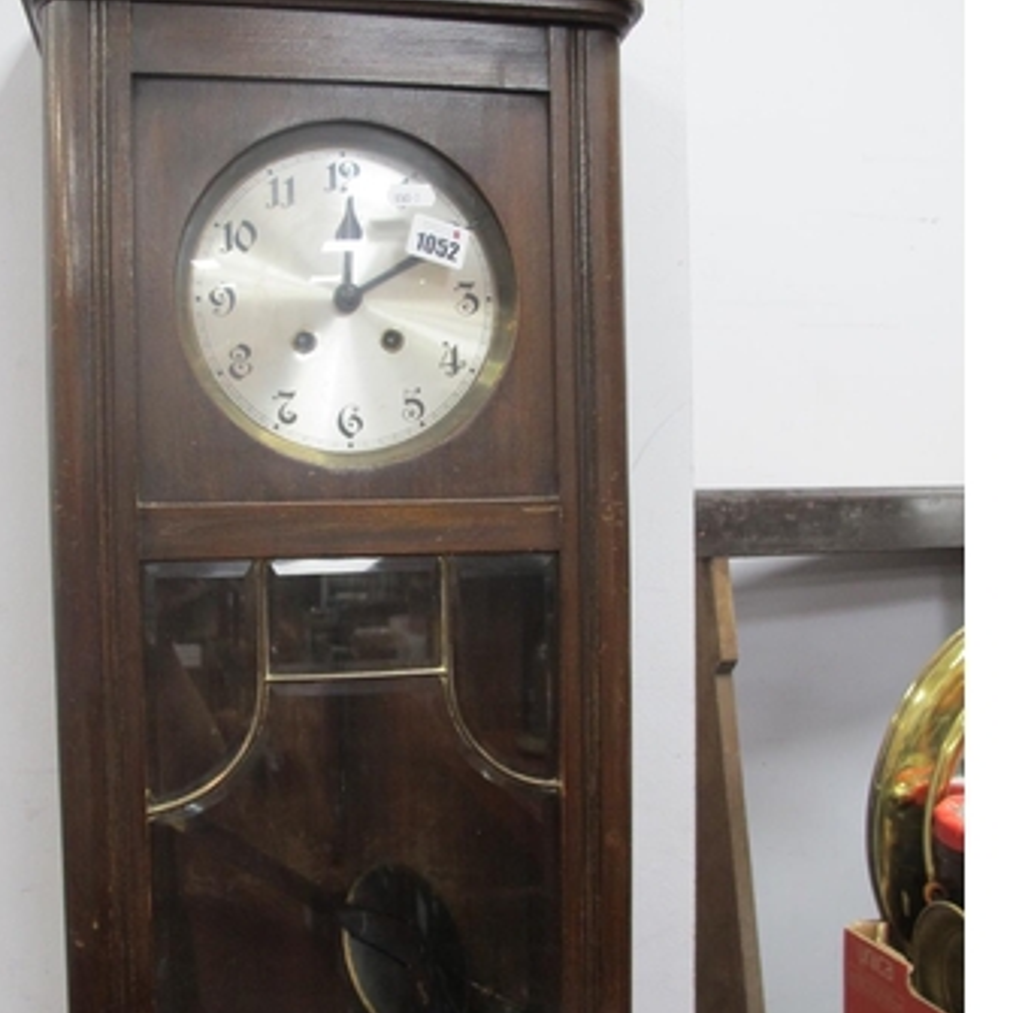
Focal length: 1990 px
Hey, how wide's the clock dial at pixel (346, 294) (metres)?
0.192

